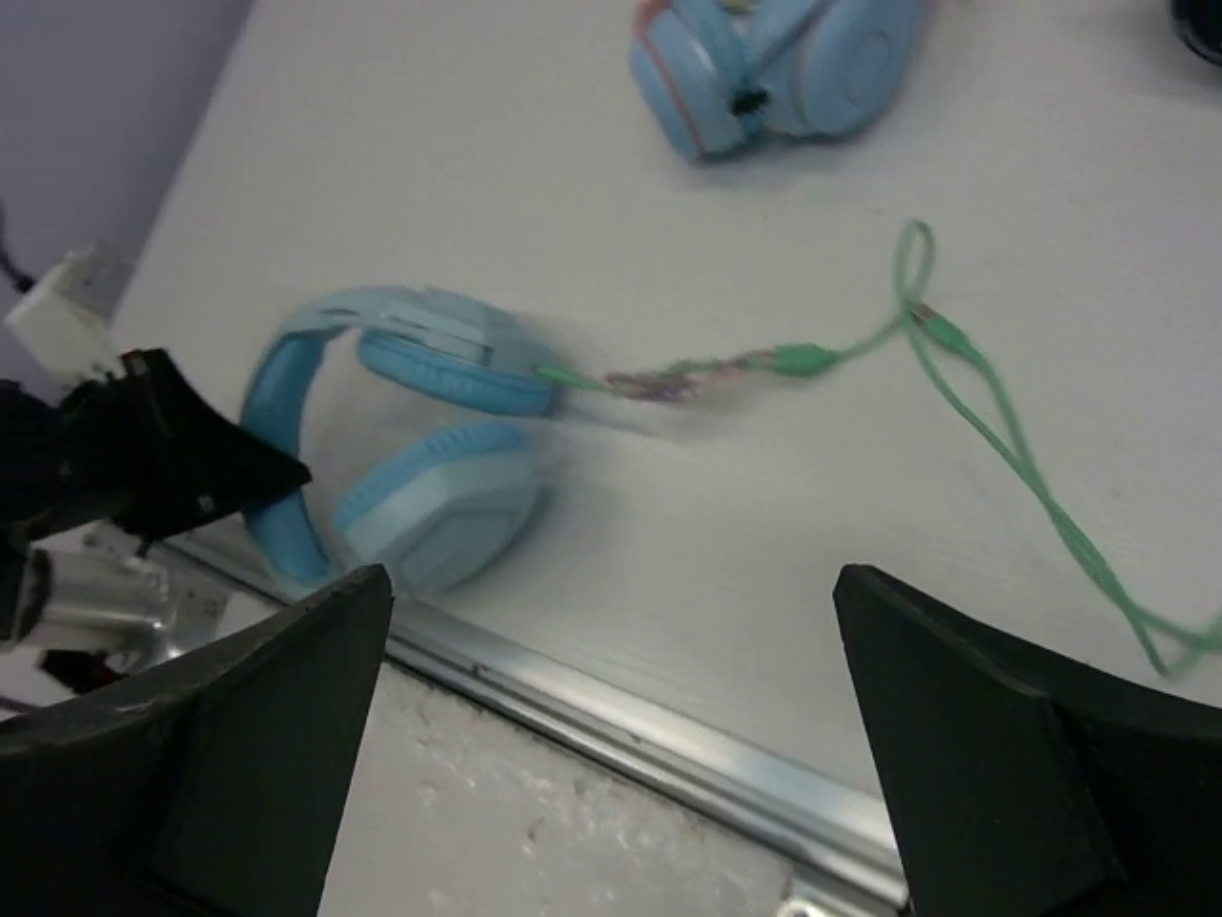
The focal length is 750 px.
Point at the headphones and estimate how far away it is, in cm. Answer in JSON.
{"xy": [812, 67], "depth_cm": 35.3}
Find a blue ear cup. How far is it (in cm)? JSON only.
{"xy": [690, 65], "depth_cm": 37.6}
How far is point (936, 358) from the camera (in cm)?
35.1
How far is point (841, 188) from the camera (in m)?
0.40
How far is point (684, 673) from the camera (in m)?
0.36
